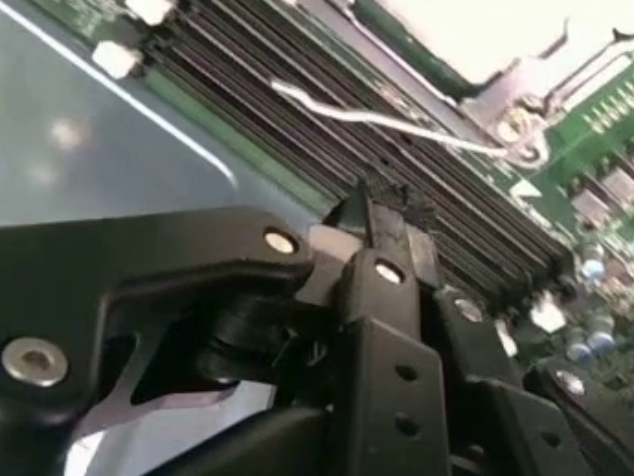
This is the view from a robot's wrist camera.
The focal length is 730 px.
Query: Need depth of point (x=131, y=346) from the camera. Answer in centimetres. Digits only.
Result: 9.4
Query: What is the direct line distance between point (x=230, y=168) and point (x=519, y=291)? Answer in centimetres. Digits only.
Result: 10.0
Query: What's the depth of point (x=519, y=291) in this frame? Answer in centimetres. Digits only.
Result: 23.3
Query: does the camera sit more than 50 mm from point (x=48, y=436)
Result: yes
